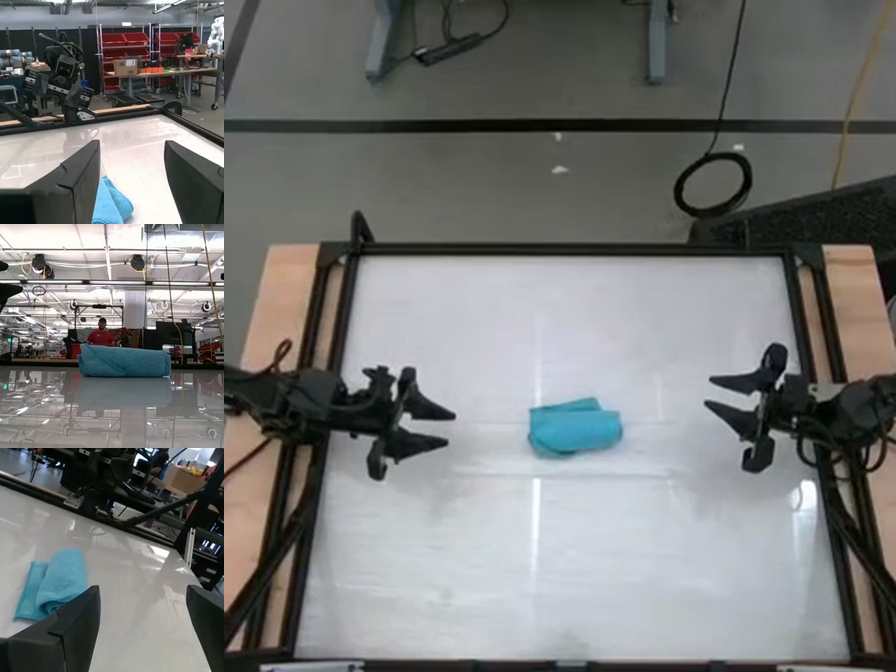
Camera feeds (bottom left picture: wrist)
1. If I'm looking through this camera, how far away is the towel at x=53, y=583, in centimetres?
28.4 cm.
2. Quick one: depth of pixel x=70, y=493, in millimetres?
729 mm.
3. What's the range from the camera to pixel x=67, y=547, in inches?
18.6 in.
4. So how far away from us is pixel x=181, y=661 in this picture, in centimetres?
29.6 cm.
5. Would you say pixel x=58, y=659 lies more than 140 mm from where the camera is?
No.
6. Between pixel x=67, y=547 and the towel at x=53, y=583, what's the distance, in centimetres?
20.0 cm.
